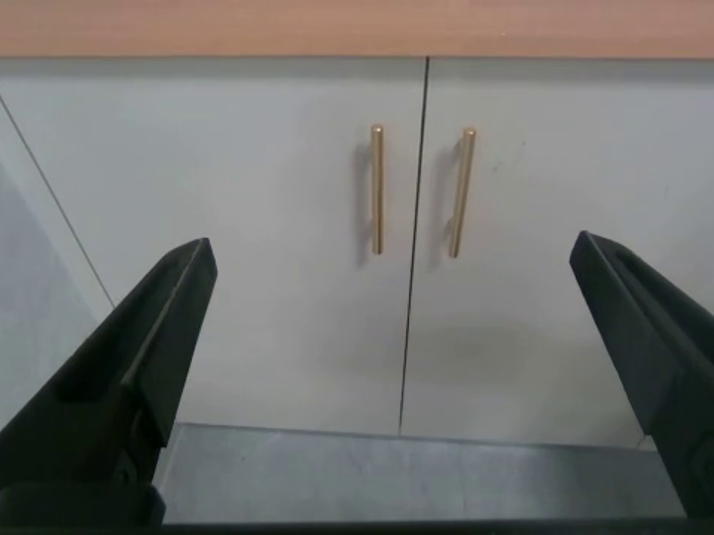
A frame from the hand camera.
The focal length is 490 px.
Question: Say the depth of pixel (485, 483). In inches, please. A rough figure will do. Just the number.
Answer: 34

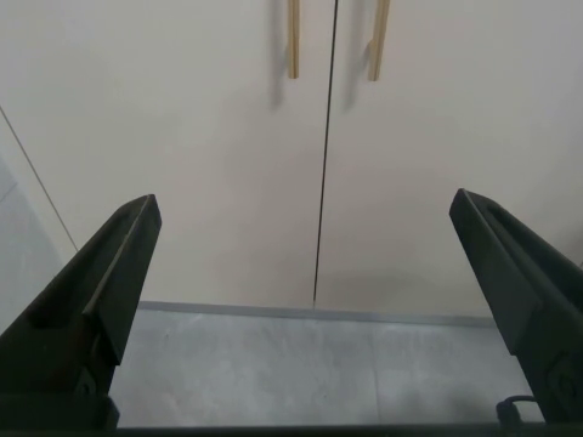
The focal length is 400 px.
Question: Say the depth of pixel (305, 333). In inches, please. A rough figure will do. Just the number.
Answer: 31

